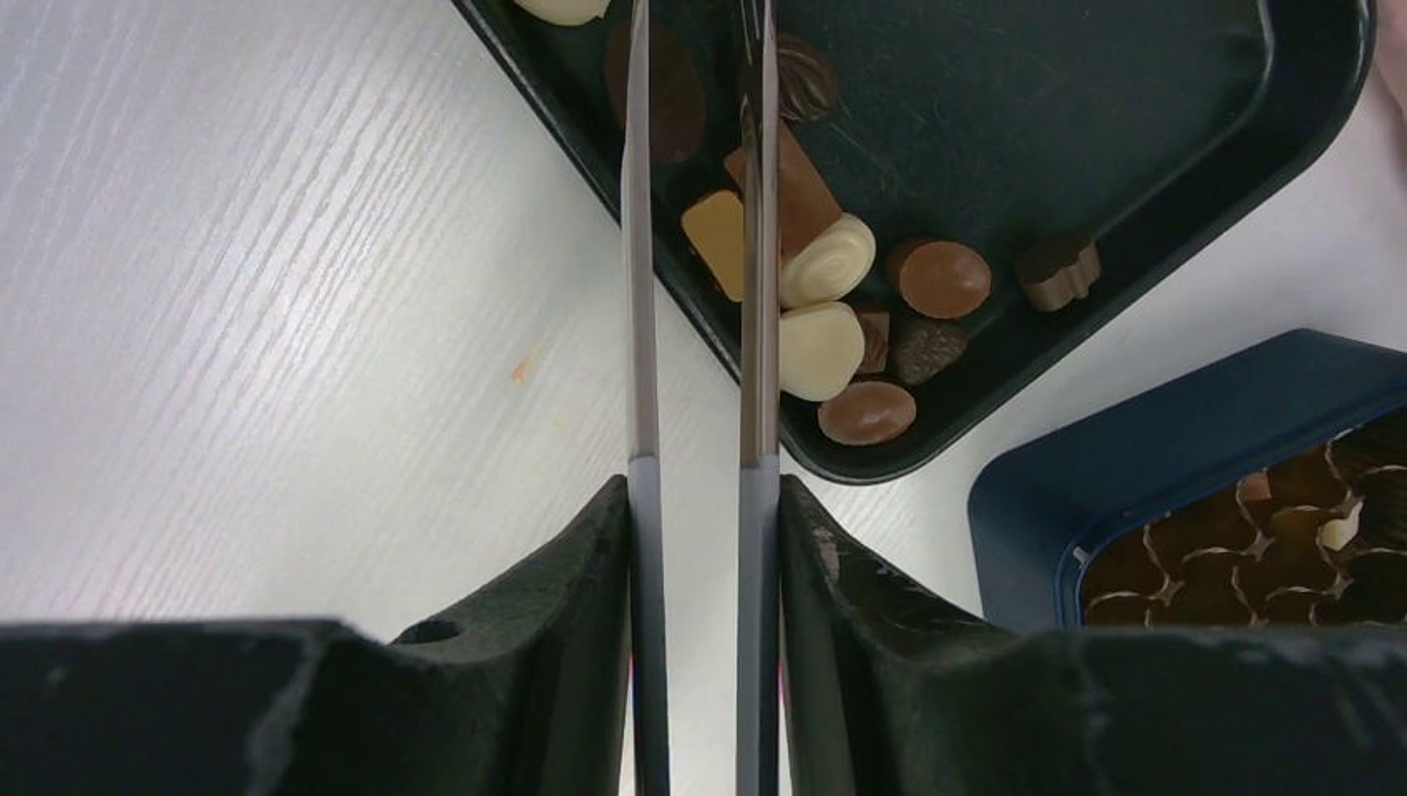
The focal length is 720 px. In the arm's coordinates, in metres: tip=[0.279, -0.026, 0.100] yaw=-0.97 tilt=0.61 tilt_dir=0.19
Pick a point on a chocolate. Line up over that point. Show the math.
Chocolate: pixel (934, 269)
Spot straight below the gripper: (632, 371)
Error right in the picture ≈ 0.096 m
Error up in the picture ≈ 0.032 m
Picture right, in the arm's axes = (cos(yaw), sin(yaw)) = (cos(-0.97), sin(-0.97)) = (0.565, -0.825)
Picture up, in the arm's axes = (-sin(yaw), cos(yaw)) = (0.825, 0.565)
Move = error right × picture right + error up × picture up = 0.096 × (0.565, -0.825) + 0.032 × (0.825, 0.565) = (0.081, -0.061) m
New position = tip + move = (0.279, -0.026) + (0.081, -0.061) = (0.360, -0.087) m
Length of the move = √(0.081² + (-0.061)²) = 0.101 m
Lined up to begin with (within 0.02 m)? 0.101 ≥ 0.02, so no
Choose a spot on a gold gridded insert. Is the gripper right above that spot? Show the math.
Gold gridded insert: pixel (1281, 554)
Spot straight below the gripper: (632, 371)
Error right in the picture ≈ 0.264 m
Error up in the picture ≈ -0.092 m
Picture right, in the arm's axes = (cos(yaw), sin(yaw)) = (cos(-0.97), sin(-0.97)) = (0.565, -0.825)
Picture up, in the arm's axes = (-sin(yaw), cos(yaw)) = (0.825, 0.565)
Move = error right × picture right + error up × picture up = 0.264 × (0.565, -0.825) + (-0.092) × (0.825, 0.565) = (0.073, -0.270) m
New position = tip + move = (0.279, -0.026) + (0.073, -0.270) = (0.352, -0.296) m
Length of the move = √(0.073² + (-0.270)²) = 0.280 m
Lined up (within 0.02 m)? 0.280 ≥ 0.02, so no
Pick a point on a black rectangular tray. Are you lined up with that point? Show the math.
Black rectangular tray: pixel (1110, 120)
Spot straight below the gripper: (632, 371)
Error right in the picture ≈ 0.170 m
Error up in the picture ≈ 0.078 m
Picture right, in the arm's axes = (cos(yaw), sin(yaw)) = (cos(-0.97), sin(-0.97)) = (0.565, -0.825)
Picture up, in the arm's axes = (-sin(yaw), cos(yaw)) = (0.825, 0.565)
Move = error right × picture right + error up × picture up = 0.170 × (0.565, -0.825) + 0.078 × (0.825, 0.565) = (0.160, -0.096) m
New position = tip + move = (0.279, -0.026) + (0.160, -0.096) = (0.439, -0.122) m
Length of the move = √(0.160² + (-0.096)²) = 0.187 m
Lined up (within 0.02 m)? 0.187 ≥ 0.02, so no
